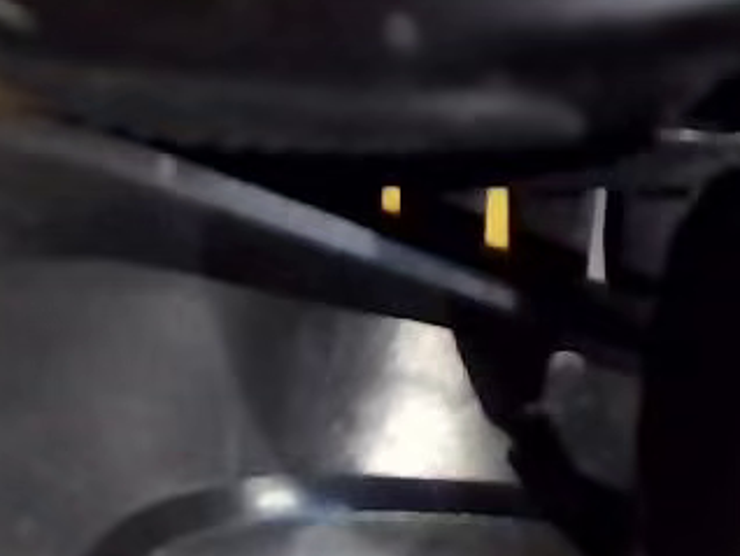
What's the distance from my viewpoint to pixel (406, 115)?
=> around 0.060 metres
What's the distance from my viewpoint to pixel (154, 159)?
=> around 0.086 metres
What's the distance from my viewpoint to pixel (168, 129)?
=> around 0.072 metres
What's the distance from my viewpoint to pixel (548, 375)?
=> around 0.101 metres
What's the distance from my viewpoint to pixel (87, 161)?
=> around 0.085 metres
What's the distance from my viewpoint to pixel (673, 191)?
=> around 0.086 metres
